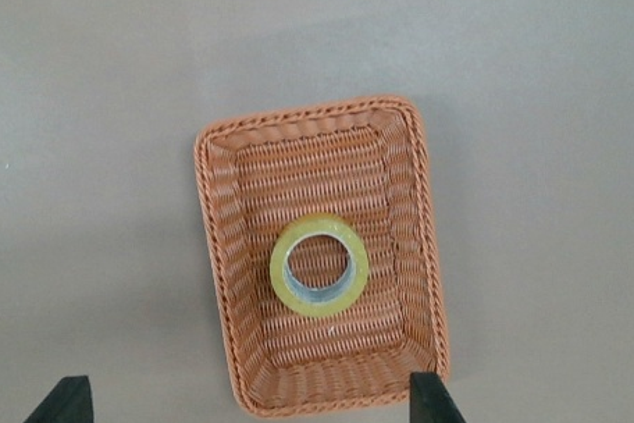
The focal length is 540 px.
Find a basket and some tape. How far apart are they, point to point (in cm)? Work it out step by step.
Basket: pixel (349, 160), depth ≈ 62.4 cm
Tape: pixel (316, 302), depth ≈ 61.4 cm
Difference across the image ≈ 16.7 cm
Depth difference = 62.4 - 61.4 = 1.0 cm
Total distance = sqrt(difference across the image^2 + depth difference^2) = sqrt(16.7^2 + 1.0^2) = 16.7 cm
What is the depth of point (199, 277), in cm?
65.1
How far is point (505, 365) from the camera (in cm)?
64.9
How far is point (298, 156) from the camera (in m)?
0.626
